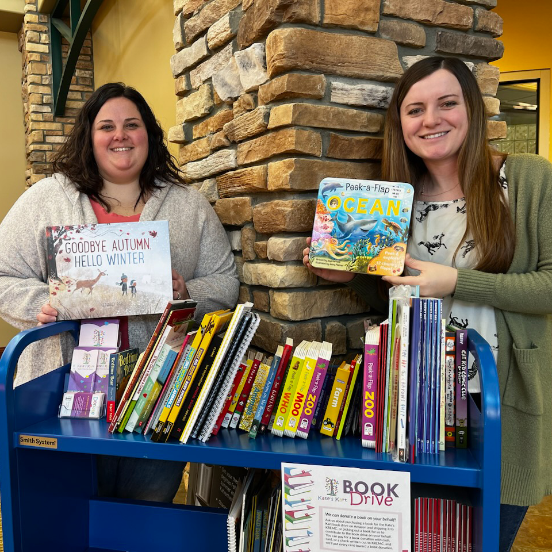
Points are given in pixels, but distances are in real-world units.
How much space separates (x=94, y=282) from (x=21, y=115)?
463 cm

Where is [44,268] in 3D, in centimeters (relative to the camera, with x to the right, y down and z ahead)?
(-73, -2, 163)

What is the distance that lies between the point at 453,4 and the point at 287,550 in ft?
5.55

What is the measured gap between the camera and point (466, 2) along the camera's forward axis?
174 centimetres

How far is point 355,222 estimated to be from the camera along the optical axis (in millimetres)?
1359

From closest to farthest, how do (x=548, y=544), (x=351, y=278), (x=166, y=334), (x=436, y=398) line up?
(x=436, y=398)
(x=166, y=334)
(x=351, y=278)
(x=548, y=544)

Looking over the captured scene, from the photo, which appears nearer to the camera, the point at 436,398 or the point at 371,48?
the point at 436,398

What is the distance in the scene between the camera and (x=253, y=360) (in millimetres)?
1349

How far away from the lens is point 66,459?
1559 mm

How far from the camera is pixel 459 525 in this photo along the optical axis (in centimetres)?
115

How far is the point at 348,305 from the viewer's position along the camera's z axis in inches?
66.1

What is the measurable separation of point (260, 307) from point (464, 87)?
914 millimetres

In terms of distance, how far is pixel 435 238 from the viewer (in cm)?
142

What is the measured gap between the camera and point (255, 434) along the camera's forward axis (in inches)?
50.0

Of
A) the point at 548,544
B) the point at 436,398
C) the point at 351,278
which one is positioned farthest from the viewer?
the point at 548,544

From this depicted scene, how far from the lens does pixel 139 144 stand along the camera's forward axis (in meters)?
1.70

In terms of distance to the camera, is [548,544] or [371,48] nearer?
[371,48]

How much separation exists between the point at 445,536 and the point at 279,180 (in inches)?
40.7

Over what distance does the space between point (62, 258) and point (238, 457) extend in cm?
75

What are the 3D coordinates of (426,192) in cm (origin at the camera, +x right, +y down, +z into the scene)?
(44, -24, 150)

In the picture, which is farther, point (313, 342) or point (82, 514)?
point (82, 514)

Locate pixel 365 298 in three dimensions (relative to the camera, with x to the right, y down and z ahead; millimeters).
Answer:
(280, 69, 1612)

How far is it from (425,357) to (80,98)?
481 centimetres
